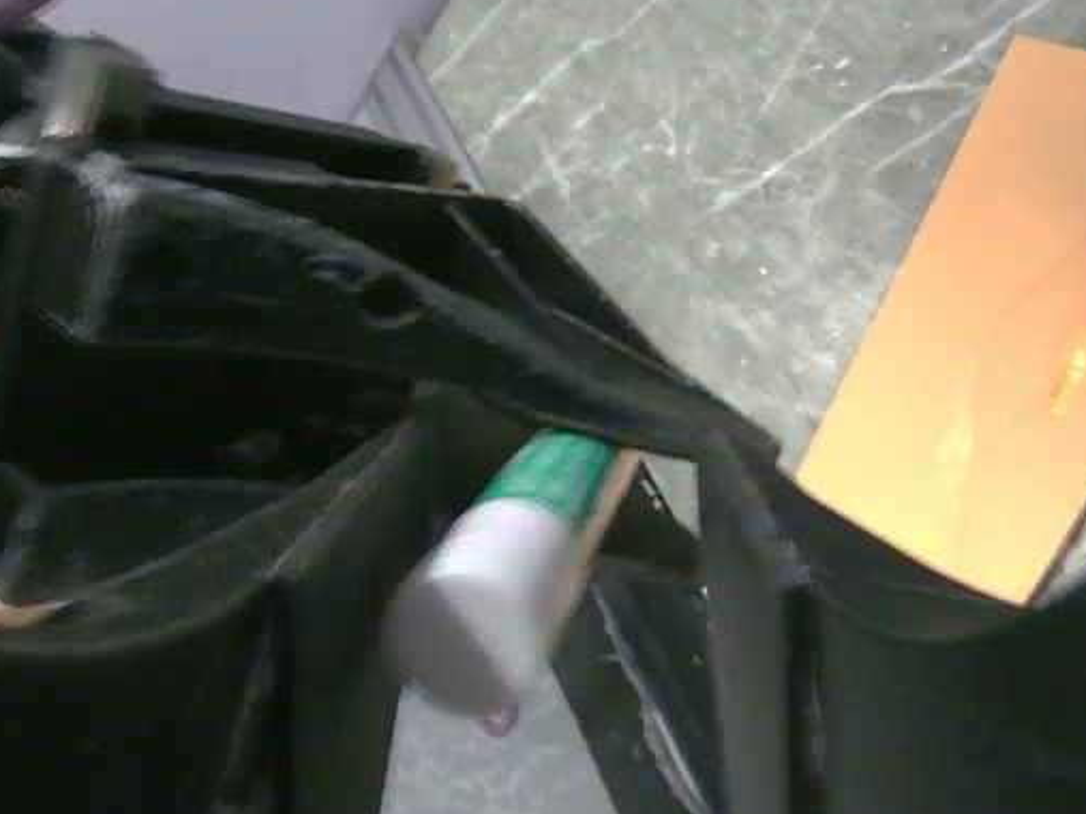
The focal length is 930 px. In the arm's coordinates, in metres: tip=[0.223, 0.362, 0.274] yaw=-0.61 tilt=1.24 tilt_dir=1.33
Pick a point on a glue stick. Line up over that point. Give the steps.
Glue stick: pixel (483, 605)
Where the gripper would land: (628, 442)
Error right in the image ≈ 0.017 m (measured parallel to the ground, though from here the point appears left of the landing spot)
Error up in the image ≈ -0.023 m
Image right, in the arm's axes = (cos(yaw), sin(yaw)) = (cos(-0.61), sin(-0.61)) = (0.820, -0.573)
Image up, in the arm's axes = (-sin(yaw), cos(yaw)) = (0.573, 0.820)
Move = error right · image right + error up · image up = 0.017 · (0.820, -0.573) + (-0.023) · (0.573, 0.820) = (0.001, -0.029) m
Goal = tip + move = (0.223, 0.362) + (0.001, -0.029) = (0.224, 0.333) m
Length of the move = √(0.001² + (-0.029)²) = 0.029 m
Already lined up (within 0.02 m)? 0.029 ≥ 0.02, so no
